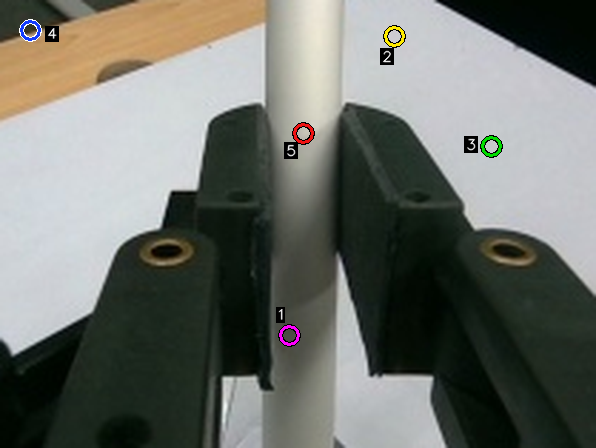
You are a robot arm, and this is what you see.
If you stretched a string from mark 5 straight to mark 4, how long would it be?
1.685 m
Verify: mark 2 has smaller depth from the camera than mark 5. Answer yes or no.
No
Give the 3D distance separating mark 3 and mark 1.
0.309 m
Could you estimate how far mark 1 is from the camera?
0.097 m
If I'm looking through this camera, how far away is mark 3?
0.376 m
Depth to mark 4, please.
1.544 m
